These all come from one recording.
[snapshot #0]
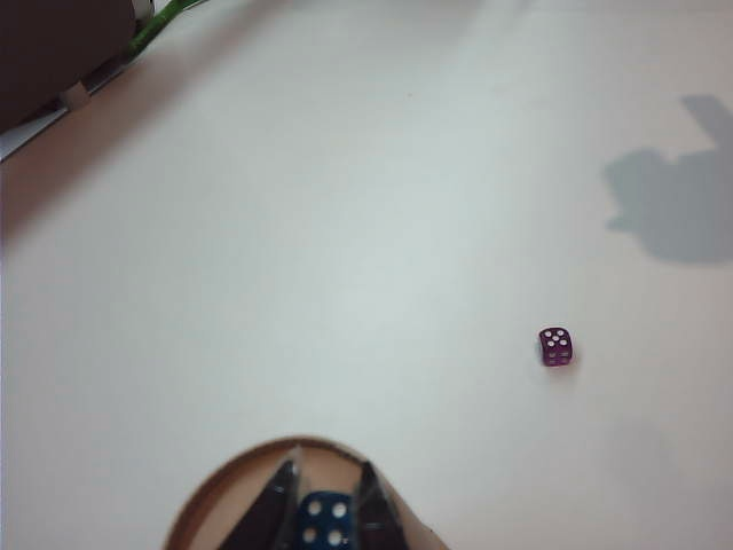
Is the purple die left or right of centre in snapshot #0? right
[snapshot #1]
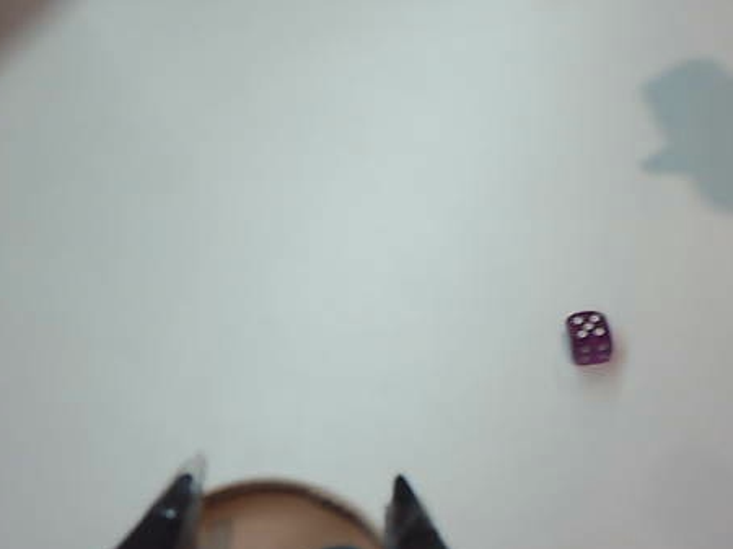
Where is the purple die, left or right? right
